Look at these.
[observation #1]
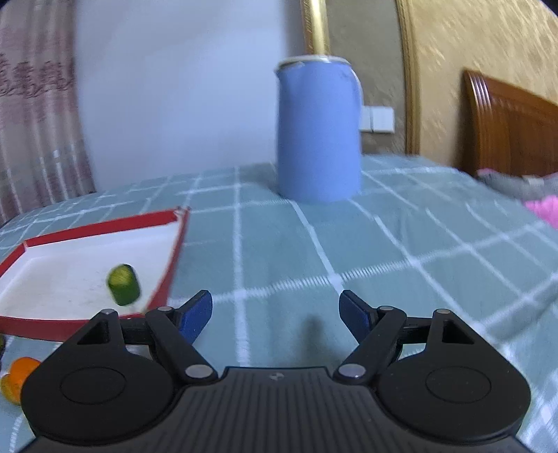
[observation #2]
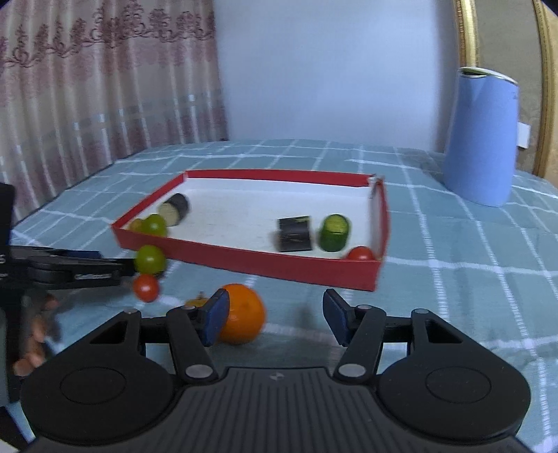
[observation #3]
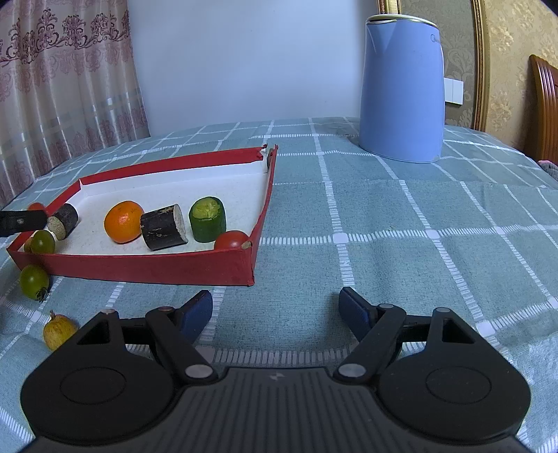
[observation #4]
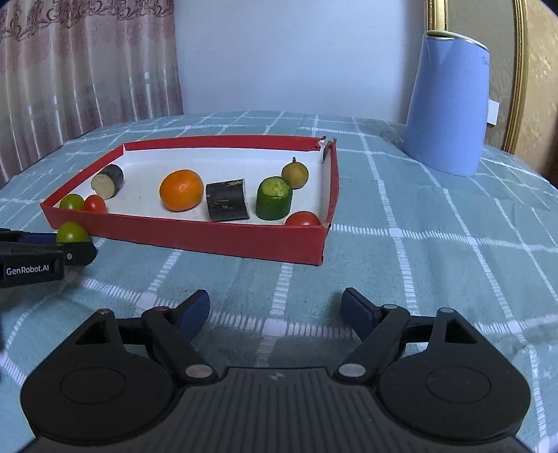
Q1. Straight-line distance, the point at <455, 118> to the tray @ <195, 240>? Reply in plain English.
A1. Best guess: 15.2 inches.

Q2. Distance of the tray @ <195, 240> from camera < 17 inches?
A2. Yep

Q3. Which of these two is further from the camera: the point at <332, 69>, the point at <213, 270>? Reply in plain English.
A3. That would be the point at <332, 69>.

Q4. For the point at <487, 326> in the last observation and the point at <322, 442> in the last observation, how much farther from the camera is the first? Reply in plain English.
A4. 3.7 inches.

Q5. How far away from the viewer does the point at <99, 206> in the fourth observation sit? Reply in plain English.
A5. Maybe 8.9 inches.

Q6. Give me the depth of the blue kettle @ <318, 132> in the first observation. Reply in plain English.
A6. The blue kettle @ <318, 132> in the first observation sits about 14.0 inches away.

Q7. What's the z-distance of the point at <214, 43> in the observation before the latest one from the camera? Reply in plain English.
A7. 35.2 inches from the camera.

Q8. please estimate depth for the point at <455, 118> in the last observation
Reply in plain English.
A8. Around 11.5 inches.

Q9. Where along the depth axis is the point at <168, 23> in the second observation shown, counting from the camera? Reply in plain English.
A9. It's about 37.0 inches away.

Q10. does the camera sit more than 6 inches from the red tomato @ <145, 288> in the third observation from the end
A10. Yep

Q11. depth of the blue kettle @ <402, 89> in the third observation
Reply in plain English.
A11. Roughly 11.6 inches.

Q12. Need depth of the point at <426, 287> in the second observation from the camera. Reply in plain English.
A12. About 8.2 inches.

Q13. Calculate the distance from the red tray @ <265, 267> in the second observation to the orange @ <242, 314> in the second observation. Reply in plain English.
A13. Straight line: 2.8 inches.

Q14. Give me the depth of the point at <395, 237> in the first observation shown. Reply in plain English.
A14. Roughly 11.2 inches.

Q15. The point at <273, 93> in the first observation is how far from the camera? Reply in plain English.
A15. Somewhere near 36.3 inches.

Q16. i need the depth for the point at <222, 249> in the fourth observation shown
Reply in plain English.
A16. Depth: 7.5 inches.

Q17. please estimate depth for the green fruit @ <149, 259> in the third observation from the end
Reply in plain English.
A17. 9.3 inches, roughly.

